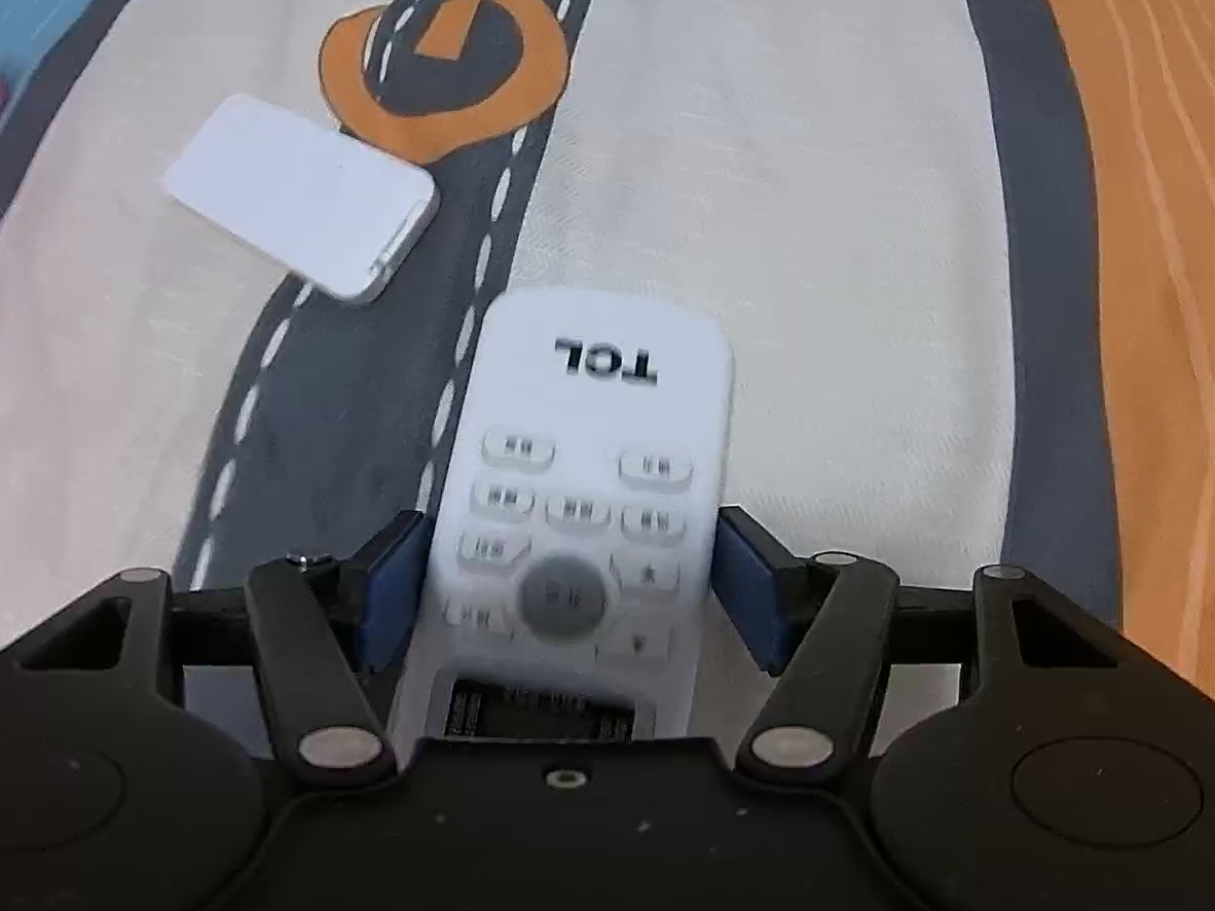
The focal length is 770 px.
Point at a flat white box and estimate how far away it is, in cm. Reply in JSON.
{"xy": [302, 195], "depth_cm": 19.1}
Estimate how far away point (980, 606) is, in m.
0.078
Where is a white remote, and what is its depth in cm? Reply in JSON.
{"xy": [590, 483], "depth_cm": 12.1}
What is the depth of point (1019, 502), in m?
0.138
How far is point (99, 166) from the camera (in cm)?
20.5
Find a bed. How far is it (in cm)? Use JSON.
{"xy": [779, 155], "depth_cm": 19.6}
